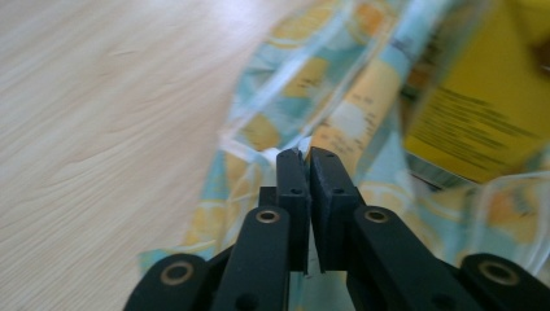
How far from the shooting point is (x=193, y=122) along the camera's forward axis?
191 millimetres

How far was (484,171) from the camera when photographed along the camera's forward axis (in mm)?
122

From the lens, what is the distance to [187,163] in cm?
17.8

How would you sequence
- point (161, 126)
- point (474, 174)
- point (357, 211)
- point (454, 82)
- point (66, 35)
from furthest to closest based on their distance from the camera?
point (66, 35) → point (161, 126) → point (474, 174) → point (454, 82) → point (357, 211)

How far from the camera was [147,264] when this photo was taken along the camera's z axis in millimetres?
153

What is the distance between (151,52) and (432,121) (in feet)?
0.683

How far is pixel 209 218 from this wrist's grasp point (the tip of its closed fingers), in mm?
67

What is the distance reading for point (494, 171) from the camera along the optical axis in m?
0.118

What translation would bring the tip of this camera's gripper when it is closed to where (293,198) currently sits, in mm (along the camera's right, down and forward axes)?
(-4, 5, -34)

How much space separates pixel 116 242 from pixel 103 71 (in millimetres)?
138

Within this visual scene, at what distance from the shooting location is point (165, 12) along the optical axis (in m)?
0.244

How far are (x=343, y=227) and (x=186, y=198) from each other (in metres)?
0.115

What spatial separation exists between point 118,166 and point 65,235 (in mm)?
49

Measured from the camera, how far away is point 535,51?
7.6cm

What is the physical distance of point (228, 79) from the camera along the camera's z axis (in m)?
0.204

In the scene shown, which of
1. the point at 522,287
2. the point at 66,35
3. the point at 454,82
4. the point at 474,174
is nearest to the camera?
the point at 522,287

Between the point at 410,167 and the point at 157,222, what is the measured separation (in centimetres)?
14.6

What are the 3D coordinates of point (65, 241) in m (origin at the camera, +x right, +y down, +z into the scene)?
(-0.123, 0.051, 0.164)

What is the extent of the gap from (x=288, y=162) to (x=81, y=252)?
14.1 cm

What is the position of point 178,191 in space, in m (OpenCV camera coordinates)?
(-0.059, 0.022, 0.171)

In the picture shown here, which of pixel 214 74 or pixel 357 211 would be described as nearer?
pixel 357 211

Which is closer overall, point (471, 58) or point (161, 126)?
point (471, 58)

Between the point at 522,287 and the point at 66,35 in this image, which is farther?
the point at 66,35

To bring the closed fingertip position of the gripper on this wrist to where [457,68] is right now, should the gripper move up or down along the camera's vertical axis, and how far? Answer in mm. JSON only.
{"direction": "up", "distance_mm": 37}

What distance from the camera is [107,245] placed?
0.160 m

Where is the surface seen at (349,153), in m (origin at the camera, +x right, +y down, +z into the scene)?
(0.032, -0.001, 0.121)

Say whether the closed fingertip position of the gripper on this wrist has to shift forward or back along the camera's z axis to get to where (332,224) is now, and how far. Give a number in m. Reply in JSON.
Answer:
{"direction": "back", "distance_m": 0.036}
